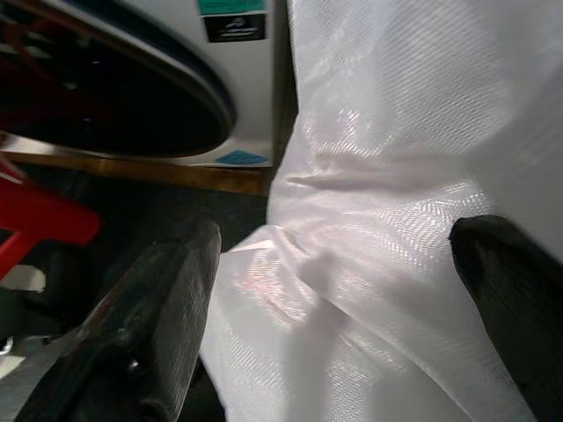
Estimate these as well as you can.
Which would the camera see as farther away: pixel (395, 137) or pixel (486, 122)?
pixel (395, 137)
At what distance from the camera does pixel (525, 317) appear? Use centimeters. Just the number.
7.1
Depth estimate for pixel (449, 74), please. Use centimeters. Just the number.
8.8
which is deeper pixel (48, 280) or pixel (156, 261)
pixel (48, 280)
Depth estimate for pixel (229, 157), please. Use centimeters. Just the number.
68.2
Estimate, in the real 3D scene, the distance from pixel (525, 317) to pixel (48, 280). Use centimeters. Just the number.
75.2
